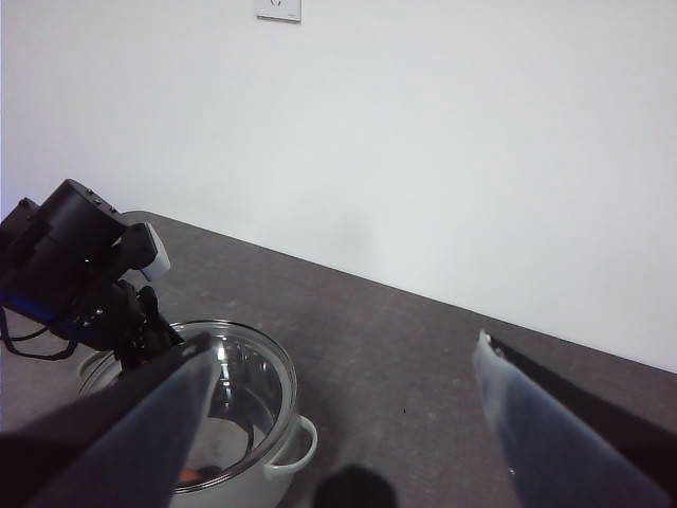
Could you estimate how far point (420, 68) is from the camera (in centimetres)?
73.2

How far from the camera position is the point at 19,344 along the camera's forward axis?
2.469 ft

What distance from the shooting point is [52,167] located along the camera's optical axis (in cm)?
115.9

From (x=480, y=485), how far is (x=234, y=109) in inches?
29.14

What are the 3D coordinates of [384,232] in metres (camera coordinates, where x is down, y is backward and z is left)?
(-0.038, -0.901, -0.071)

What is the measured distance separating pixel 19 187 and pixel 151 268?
3.580 ft

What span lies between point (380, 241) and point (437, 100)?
0.29 meters

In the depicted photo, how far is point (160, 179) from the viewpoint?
1.05m

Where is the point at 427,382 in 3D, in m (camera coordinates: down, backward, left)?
(0.205, -0.752, -0.127)

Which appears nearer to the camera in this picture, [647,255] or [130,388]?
[130,388]

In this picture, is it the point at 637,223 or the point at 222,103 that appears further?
the point at 222,103

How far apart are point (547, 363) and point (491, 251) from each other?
20.9cm

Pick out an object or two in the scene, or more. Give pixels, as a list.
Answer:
- orange egg (190, 474)

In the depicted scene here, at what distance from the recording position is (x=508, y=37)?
2.186 ft

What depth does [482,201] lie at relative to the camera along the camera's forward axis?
79.5cm

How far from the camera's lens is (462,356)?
805 mm

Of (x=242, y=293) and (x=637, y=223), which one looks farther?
(x=242, y=293)

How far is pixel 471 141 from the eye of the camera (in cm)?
75.5
